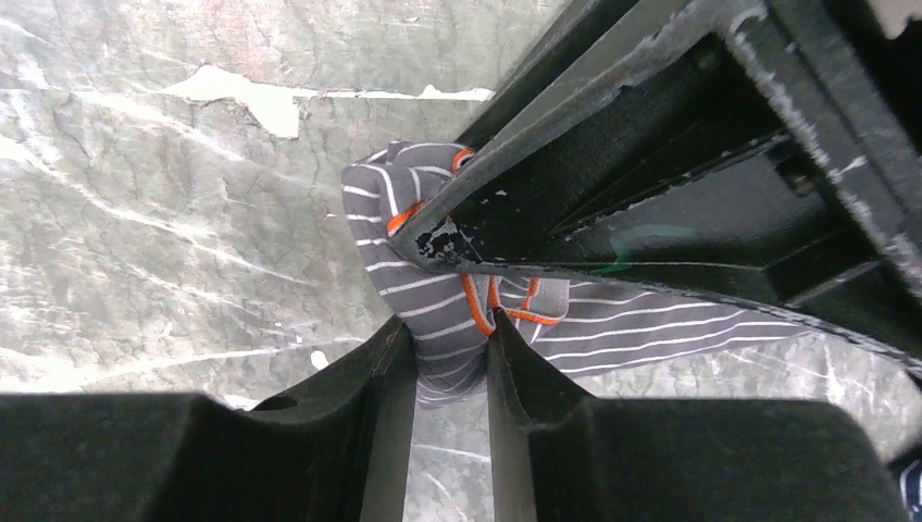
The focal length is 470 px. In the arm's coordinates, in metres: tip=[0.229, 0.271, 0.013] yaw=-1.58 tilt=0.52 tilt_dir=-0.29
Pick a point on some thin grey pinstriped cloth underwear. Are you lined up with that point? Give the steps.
Thin grey pinstriped cloth underwear: at (597, 326)
Where the gripper would land: (451, 318)
Gap right in the image ≈ 0.051 m
Gap up in the image ≈ -0.011 m
Image right, in the arm's axes = (cos(yaw), sin(yaw)) = (cos(-1.58), sin(-1.58)) = (-0.009, -1.000)
Image up, in the arm's axes = (-sin(yaw), cos(yaw)) = (1.000, -0.009)
Move = gap right × image right + gap up × image up = 0.051 × (-0.009, -1.000) + (-0.011) × (1.000, -0.009) = (-0.011, -0.051) m
Target = tip + move = (0.229, 0.271) + (-0.011, -0.051) = (0.218, 0.220) m
Distance to move = √((-0.011)² + (-0.051)²) = 0.052 m
Lined up (within 0.02 m)? 0.052 ≥ 0.02, so no
